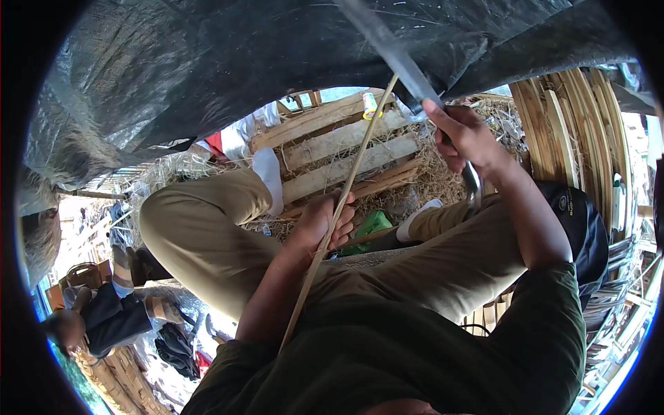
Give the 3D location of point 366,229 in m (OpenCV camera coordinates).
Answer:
(0.100, 0.116, 1.025)

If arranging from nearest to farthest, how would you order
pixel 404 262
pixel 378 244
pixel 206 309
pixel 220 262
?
pixel 220 262 → pixel 404 262 → pixel 206 309 → pixel 378 244

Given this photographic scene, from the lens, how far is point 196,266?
0.934 feet

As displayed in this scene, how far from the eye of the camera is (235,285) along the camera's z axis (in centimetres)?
32.5

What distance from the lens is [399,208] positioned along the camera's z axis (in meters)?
1.094

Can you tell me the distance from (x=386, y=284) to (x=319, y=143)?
0.585 metres

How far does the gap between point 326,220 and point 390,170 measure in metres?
0.593

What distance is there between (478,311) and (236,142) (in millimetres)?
1033

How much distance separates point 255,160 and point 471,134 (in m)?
0.734

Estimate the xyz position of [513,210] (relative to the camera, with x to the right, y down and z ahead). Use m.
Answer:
(0.259, 0.007, 0.253)

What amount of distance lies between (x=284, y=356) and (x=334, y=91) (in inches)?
55.19

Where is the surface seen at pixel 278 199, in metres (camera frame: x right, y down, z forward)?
(-0.238, -0.021, 0.722)

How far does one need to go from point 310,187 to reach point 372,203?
0.409 metres

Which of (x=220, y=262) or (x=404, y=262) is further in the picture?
(x=404, y=262)

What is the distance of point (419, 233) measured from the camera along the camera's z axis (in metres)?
0.642

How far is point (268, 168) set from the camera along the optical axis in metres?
0.736

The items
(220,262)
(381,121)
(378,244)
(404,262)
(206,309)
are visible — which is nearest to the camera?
(220,262)

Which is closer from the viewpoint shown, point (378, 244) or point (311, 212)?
point (311, 212)

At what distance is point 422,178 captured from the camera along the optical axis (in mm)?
1122

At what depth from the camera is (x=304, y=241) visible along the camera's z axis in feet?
0.995

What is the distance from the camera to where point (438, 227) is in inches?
22.07

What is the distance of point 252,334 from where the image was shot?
278mm

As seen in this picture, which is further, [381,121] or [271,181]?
[381,121]
